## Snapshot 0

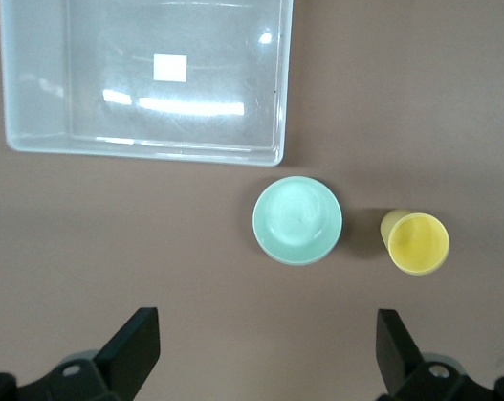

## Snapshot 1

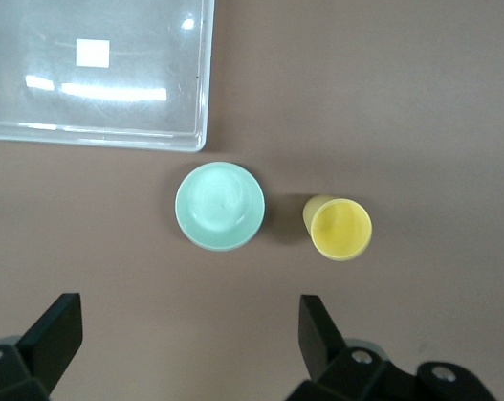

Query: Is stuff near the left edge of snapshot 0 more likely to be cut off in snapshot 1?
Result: yes
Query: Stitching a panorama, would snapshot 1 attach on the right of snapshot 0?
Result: yes
